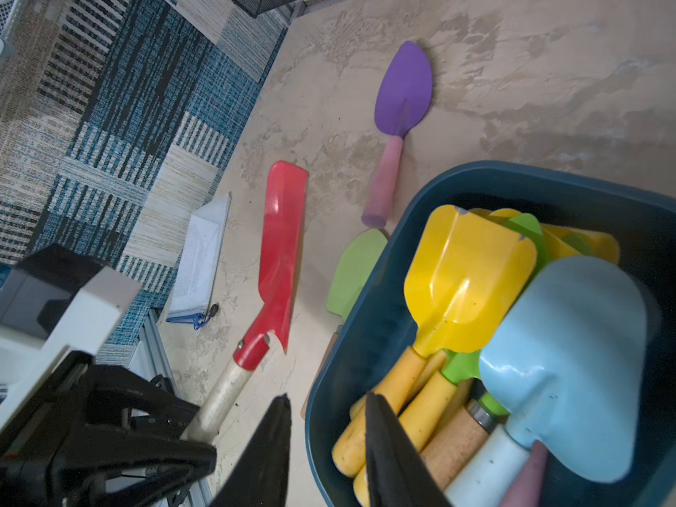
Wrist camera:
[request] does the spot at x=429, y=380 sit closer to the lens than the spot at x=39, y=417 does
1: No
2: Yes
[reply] 1
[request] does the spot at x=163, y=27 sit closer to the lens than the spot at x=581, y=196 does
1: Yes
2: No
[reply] 2
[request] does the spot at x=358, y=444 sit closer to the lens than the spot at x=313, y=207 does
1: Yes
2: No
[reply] 1
